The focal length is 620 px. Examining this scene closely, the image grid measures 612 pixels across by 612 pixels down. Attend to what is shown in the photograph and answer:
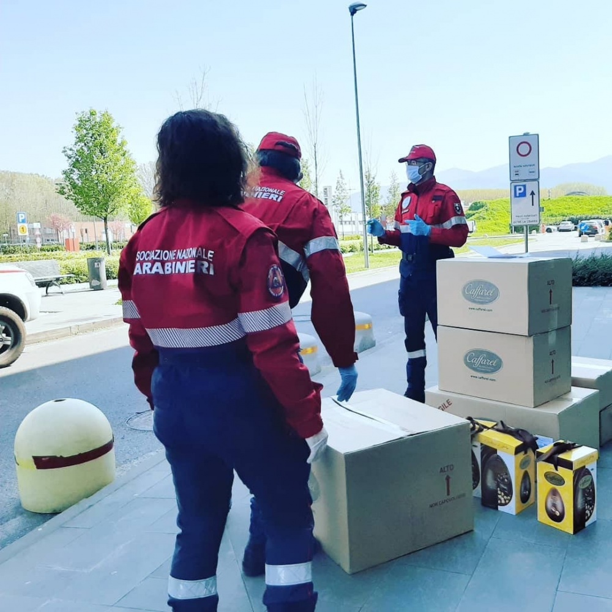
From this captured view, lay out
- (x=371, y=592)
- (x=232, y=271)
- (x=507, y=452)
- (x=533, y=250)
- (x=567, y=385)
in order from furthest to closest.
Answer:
(x=533, y=250) → (x=567, y=385) → (x=507, y=452) → (x=371, y=592) → (x=232, y=271)

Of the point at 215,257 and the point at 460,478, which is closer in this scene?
the point at 215,257

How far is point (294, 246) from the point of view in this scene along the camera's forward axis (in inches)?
98.0

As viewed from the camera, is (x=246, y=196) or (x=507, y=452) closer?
(x=246, y=196)

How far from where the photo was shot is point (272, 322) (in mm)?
1740

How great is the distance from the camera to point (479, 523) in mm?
2898

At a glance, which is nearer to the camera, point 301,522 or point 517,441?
point 301,522

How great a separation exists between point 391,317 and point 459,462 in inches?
302

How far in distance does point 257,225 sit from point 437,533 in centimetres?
170

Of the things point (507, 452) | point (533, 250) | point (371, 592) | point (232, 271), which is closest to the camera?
point (232, 271)

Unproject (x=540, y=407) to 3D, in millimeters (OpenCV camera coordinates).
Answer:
(1267, 550, 3320)

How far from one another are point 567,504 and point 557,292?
1181 millimetres

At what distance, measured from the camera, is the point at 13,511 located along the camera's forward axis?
3.66 meters

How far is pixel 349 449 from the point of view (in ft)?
8.09

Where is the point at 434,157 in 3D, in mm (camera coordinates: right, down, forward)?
(974, -1127, 4672)

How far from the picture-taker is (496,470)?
3.01m

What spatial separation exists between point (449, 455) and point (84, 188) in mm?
24832

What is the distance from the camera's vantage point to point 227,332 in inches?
70.2

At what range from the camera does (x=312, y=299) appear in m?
2.56

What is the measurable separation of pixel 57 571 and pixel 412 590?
1588mm

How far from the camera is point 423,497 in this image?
8.64 feet

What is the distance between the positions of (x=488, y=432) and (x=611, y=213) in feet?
227

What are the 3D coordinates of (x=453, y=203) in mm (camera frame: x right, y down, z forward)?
(1083, -751, 4508)
